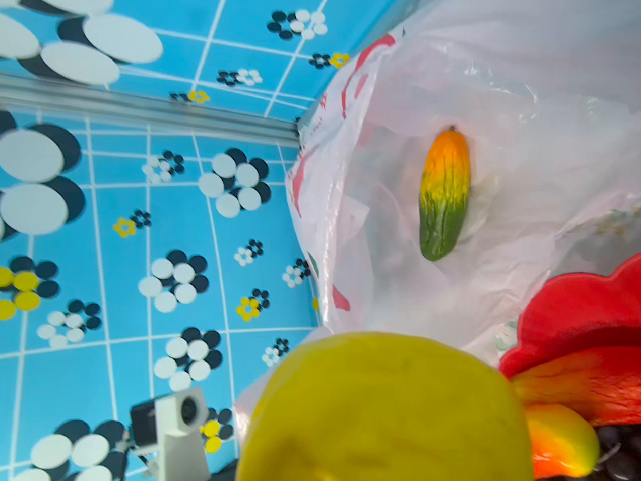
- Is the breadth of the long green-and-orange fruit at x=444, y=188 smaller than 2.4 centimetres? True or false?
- False.
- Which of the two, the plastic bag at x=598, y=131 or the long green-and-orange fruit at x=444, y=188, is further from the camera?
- The long green-and-orange fruit.
